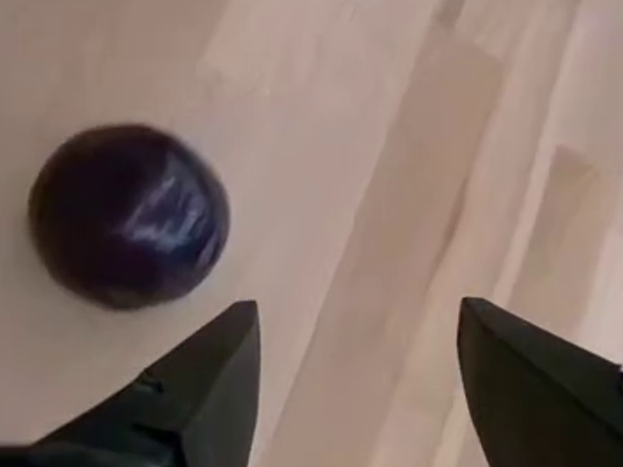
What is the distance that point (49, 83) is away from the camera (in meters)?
0.225

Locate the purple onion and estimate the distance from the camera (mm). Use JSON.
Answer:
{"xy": [126, 216], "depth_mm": 181}

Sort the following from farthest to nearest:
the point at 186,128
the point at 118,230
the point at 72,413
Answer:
the point at 186,128 > the point at 72,413 > the point at 118,230

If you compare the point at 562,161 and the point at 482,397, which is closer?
the point at 482,397

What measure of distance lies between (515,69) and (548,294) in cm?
12.2

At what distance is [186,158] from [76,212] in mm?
41

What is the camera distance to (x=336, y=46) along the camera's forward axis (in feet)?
0.891

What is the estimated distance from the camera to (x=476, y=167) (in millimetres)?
293

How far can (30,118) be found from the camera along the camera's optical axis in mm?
221

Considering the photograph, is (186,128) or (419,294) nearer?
(186,128)

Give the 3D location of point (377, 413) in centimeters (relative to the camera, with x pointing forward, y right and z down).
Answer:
(26.0, 3.0, 8.2)

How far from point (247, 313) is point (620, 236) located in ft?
0.952

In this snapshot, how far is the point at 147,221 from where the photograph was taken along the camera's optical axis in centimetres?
18.3

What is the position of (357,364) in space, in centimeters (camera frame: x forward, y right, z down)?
(25.9, 2.1, 6.0)

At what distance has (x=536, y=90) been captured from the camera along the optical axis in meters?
0.312

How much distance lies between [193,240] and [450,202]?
0.473 ft

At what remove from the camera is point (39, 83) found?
0.732 feet

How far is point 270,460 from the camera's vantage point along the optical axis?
241mm
